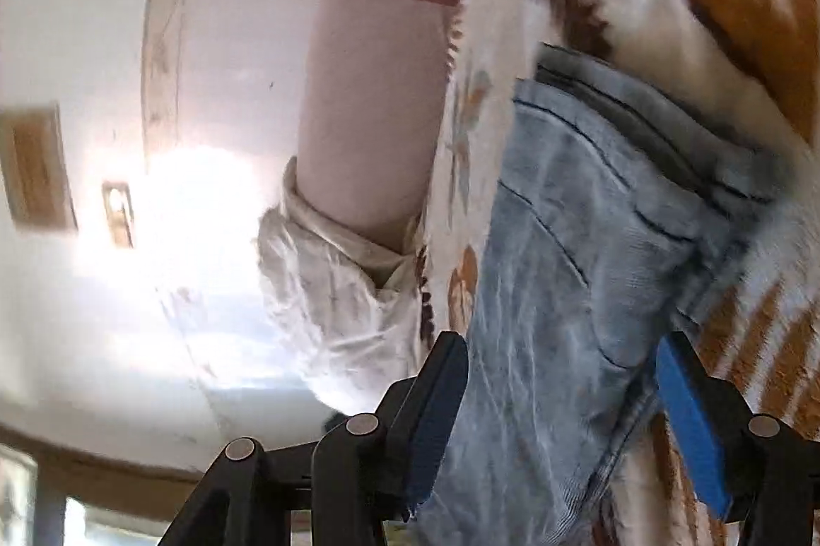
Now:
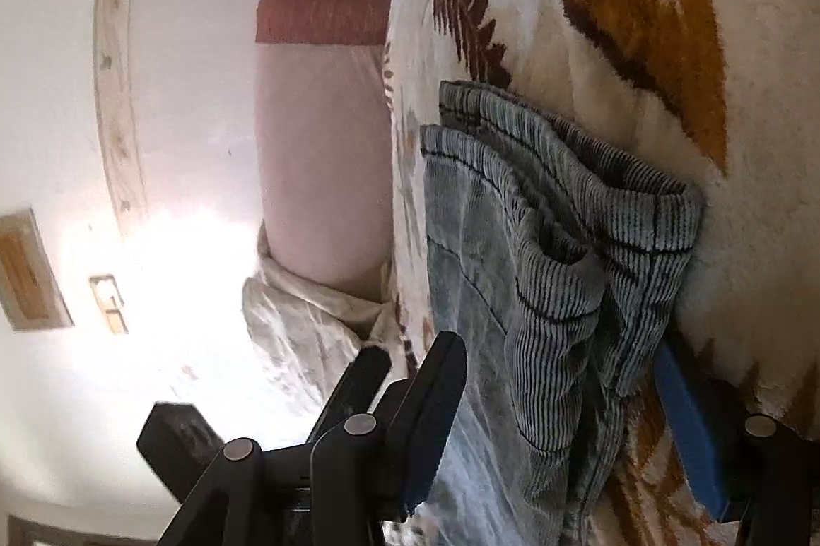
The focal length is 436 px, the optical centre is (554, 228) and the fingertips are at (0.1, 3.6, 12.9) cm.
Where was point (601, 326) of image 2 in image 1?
[693, 258]
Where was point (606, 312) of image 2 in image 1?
[696, 244]
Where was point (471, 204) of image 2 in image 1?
[559, 153]
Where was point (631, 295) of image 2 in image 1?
[723, 230]
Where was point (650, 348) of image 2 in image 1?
[729, 281]
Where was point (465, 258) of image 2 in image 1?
[541, 202]
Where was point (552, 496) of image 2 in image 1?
[605, 420]
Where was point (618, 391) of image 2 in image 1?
[693, 317]
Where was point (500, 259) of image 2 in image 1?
[581, 204]
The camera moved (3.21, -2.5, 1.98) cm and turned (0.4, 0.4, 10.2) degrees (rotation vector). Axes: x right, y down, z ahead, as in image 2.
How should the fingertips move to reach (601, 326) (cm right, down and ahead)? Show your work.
In image 1: (693, 258)
Lens distortion: small
Without the rotation = (693, 258) rotated by (-0.4, -0.4, -10.2) degrees = (693, 236)
Parallax in x = 693 - 601 = 92 px
Pixels from centre = 693 - 554 = 139 px
Depth = (focal length * move right - pixels from centre * move ahead) / parallax = (436 * 3.21 - 139 * 1.98) / 92 = (1399.56 - 275.22) / 92 = 1124.34 / 92 = 12.2 cm
Right of the camera = (x - centre x) * depth / focal length = (601 - 554) * 12.2 / 436 = 1.3 cm
Down from the camera = (y - centre y) * depth / focal length = (326 - 228) * 12.2 / 436 = 2.7 cm
From the fingertips = (right, down, depth) - fingertips = (1.3, 2.7, 12.2) - (0.1, 3.6, 12.9) = (1.2, -0.9, -0.7) cm
Would the fingertips close on that exact spot? yes
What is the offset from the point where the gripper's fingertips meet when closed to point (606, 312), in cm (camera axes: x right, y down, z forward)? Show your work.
In image 1: (696, 244)
Lens distortion: small
Without the rotation = (696, 244) rotated by (-0.4, -0.4, -10.2) degrees = (694, 222)
Parallax in y = 222 - 312 = -90 px
Pixels from centre = 222 - 228 = -6 px
Depth = (focal length * move down - pixels from centre * move ahead) / parallax = (436 * (-2.5) - (-6) * 1.98) / (-90) = (-1090 - (-11.88)) / (-90) = -1078.12 / (-90) = 12.0 cm
Right of the camera = (x - centre x) * depth / focal length = (606 - 554) * 12.0 / 436 = 1.4 cm
Down from the camera = (y - centre y) * depth / focal length = (312 - 228) * 12.0 / 436 = 2.3 cm
From the fingertips = (right, down, depth) - fingertips = (1.4, 2.3, 12.0) - (0.1, 3.6, 12.9) = (1.3, -1.3, -0.9) cm
Would the fingertips close on that exact spot? maybe
